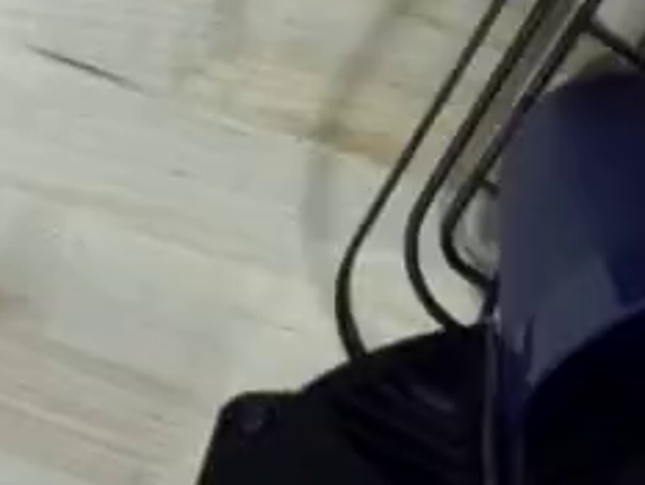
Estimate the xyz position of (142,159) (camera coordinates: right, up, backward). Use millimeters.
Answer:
(-56, 26, -338)

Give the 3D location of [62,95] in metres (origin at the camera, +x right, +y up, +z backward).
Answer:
(-0.080, 0.046, -0.338)

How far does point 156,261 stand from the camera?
0.343 meters

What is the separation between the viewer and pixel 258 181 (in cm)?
33.2

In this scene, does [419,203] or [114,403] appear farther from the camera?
[114,403]

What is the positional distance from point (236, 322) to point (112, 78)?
87 millimetres

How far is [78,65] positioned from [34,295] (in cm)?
7.7

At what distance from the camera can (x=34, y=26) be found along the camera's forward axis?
33.6 cm

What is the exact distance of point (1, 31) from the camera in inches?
13.31

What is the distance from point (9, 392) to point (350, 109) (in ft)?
0.493

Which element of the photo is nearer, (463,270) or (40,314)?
(463,270)

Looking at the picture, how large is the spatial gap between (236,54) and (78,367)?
0.386 ft

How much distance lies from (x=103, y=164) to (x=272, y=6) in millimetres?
74

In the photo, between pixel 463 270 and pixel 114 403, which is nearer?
pixel 463 270

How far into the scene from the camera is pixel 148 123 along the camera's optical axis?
335 mm

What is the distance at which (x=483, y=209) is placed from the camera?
1.051 ft

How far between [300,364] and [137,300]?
5.7cm

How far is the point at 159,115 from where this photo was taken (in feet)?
1.096

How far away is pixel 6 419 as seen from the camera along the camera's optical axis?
363 millimetres

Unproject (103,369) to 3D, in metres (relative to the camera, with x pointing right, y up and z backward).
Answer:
(-0.071, -0.043, -0.354)

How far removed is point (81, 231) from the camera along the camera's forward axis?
346 mm
